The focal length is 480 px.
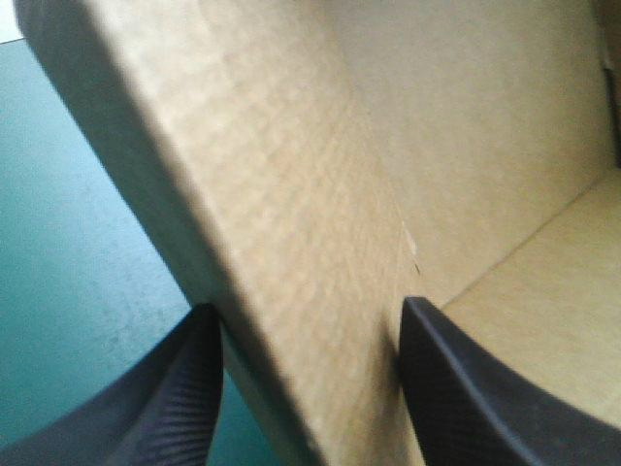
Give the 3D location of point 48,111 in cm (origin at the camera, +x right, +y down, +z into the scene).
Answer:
(-24.0, -9.1, 44.9)

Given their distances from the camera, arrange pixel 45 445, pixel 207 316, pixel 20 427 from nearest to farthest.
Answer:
pixel 45 445, pixel 207 316, pixel 20 427

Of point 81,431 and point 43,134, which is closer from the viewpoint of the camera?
point 81,431

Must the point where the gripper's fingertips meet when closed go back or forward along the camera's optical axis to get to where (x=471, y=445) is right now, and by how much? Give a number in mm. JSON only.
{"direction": "back", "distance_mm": 45}

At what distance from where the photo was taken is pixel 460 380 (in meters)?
0.08

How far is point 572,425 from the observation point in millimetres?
66

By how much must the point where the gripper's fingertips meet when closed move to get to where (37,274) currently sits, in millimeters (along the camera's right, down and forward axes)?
(-216, 20, 266)

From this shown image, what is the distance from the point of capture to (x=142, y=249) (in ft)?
1.36

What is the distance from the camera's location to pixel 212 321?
0.11 m

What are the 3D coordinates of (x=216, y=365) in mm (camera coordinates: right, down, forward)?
(-20, 35, 109)

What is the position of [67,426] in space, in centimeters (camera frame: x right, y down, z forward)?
(-3.4, 3.1, 6.8)

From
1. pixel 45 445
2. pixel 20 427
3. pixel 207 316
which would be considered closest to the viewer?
pixel 45 445

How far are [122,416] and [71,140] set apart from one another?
427mm

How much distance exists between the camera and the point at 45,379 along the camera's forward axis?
357 millimetres

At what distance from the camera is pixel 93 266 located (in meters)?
0.40

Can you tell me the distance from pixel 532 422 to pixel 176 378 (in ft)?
0.18

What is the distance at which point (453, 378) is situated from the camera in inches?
3.27

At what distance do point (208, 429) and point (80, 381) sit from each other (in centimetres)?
30.9

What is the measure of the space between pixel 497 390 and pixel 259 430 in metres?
0.34

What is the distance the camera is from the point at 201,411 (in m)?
0.10

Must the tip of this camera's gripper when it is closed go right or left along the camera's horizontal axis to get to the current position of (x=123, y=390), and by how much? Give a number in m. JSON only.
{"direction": "left", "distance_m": 0.031}

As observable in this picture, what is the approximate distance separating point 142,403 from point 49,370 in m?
0.34

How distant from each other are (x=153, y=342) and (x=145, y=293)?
40 millimetres

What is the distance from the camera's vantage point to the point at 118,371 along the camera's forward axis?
1.215ft

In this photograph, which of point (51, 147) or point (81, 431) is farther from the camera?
point (51, 147)

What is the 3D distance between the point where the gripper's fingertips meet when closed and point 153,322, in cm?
30.4
